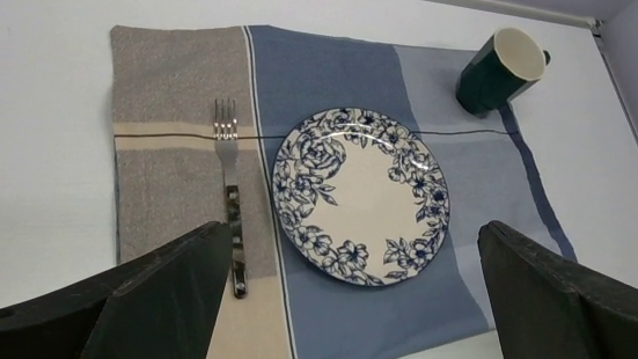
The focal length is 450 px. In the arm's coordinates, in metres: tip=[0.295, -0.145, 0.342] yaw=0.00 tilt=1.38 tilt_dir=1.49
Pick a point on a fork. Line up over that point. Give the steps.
Fork: pixel (226, 122)
Spot straight below the gripper: (234, 345)
Offset right in the image ≈ -0.040 m
Offset up in the image ≈ 0.227 m
Image right, in the arm's axes = (cos(yaw), sin(yaw)) = (cos(0.00), sin(0.00)) = (1.000, 0.000)
Image up, in the arm's axes = (-sin(yaw), cos(yaw)) = (0.000, 1.000)
Move = offset right * image right + offset up * image up = -0.040 * (1.000, 0.000) + 0.227 * (0.000, 1.000) = (-0.040, 0.227) m
Goal = tip + move = (0.295, -0.145) + (-0.040, 0.227) = (0.255, 0.082) m
Distance to move = sqrt((-0.040)^2 + 0.227^2) = 0.230 m
Lined up to begin with (within 0.02 m)? 0.230 >= 0.02, so no
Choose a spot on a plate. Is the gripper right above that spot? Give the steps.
Plate: pixel (358, 184)
Spot straight below the gripper: (234, 345)
Offset right in the image ≈ 0.115 m
Offset up in the image ≈ 0.181 m
Image right, in the arm's axes = (cos(yaw), sin(yaw)) = (cos(0.00), sin(0.00)) = (1.000, 0.000)
Image up, in the arm's axes = (-sin(yaw), cos(yaw)) = (0.000, 1.000)
Move = offset right * image right + offset up * image up = 0.115 * (1.000, 0.000) + 0.181 * (0.000, 1.000) = (0.115, 0.181) m
Goal = tip + move = (0.295, -0.145) + (0.115, 0.181) = (0.410, 0.036) m
Distance to move = sqrt(0.115^2 + 0.181^2) = 0.214 m
Lined up (within 0.02 m)? 0.214 >= 0.02, so no
